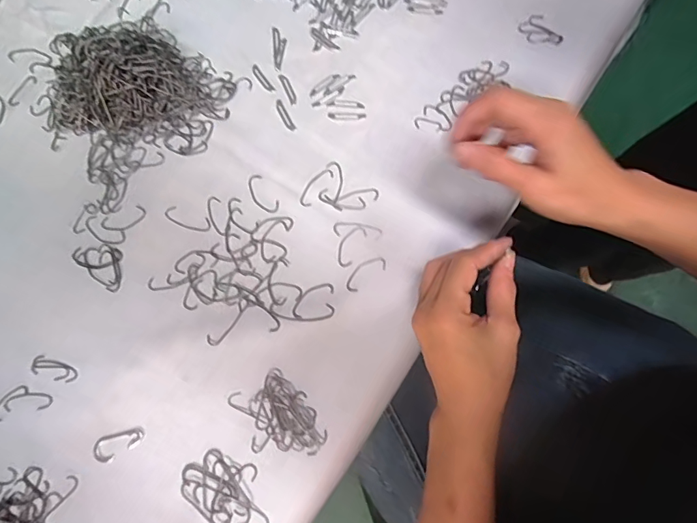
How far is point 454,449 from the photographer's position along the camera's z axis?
11.00 inches

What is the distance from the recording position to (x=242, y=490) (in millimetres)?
332

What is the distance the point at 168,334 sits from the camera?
35.9 centimetres

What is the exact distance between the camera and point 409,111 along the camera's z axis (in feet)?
1.33

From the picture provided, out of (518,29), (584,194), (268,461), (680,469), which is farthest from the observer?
(518,29)

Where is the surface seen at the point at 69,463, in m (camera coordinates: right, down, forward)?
(-0.213, 0.154, 0.338)

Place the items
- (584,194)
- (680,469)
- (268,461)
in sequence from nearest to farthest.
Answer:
1. (584,194)
2. (268,461)
3. (680,469)

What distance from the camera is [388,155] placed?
39.5 centimetres

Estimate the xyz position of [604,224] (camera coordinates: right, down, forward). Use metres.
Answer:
(0.167, -0.024, 0.289)

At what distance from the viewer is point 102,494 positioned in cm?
33.2

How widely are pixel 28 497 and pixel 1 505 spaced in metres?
0.02

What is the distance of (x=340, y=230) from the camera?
0.38 metres

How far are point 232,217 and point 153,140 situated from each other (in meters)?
0.10

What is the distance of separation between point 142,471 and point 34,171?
27.4 cm

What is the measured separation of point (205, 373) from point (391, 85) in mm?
302

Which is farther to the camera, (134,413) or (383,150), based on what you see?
(383,150)

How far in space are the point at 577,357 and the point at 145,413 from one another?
388mm

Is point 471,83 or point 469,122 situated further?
point 471,83

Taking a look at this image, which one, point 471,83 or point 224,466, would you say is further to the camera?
point 471,83

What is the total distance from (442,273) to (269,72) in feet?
0.83

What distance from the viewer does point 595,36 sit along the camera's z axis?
42.5 cm

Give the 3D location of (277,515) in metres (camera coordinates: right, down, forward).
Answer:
(-0.052, 0.187, 0.327)

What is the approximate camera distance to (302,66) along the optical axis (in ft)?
1.36
